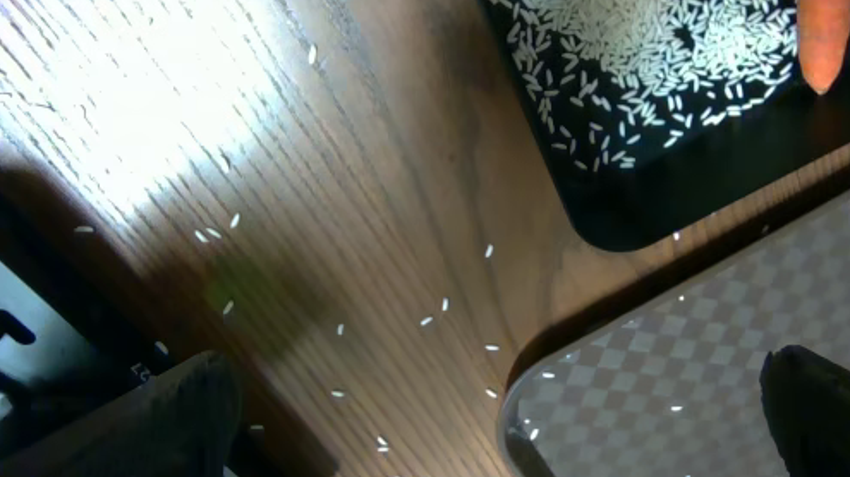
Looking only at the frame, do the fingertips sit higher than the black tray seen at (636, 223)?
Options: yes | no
no
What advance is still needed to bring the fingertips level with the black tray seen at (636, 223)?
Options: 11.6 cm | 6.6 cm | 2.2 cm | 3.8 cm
11.6 cm
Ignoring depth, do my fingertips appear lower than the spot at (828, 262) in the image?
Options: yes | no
yes
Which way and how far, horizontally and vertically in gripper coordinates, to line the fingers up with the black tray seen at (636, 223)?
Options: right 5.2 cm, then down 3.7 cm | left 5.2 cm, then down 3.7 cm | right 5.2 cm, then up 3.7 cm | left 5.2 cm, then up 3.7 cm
right 5.2 cm, then down 3.7 cm
